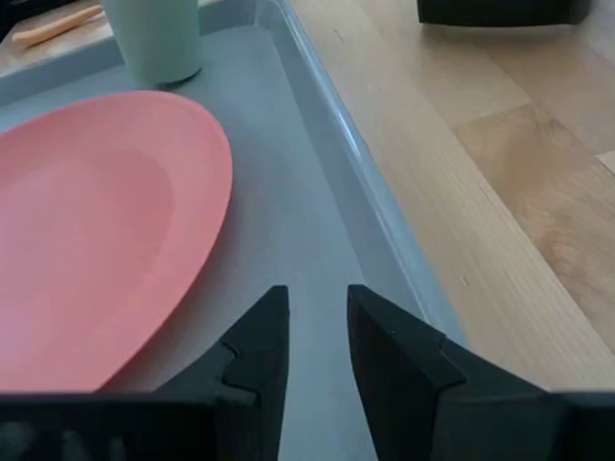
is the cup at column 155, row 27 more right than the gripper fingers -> no
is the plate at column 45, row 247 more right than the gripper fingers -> no
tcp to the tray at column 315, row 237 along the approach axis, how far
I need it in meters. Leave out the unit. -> 0.086
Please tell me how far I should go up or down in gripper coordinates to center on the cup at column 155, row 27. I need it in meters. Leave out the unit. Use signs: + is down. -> -0.086
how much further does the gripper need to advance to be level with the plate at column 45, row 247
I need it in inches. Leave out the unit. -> 4.7
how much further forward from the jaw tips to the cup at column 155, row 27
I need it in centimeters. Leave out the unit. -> 20.9
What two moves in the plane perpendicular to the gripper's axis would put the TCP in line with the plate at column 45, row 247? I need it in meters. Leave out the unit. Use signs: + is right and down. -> (-0.146, 0.035)
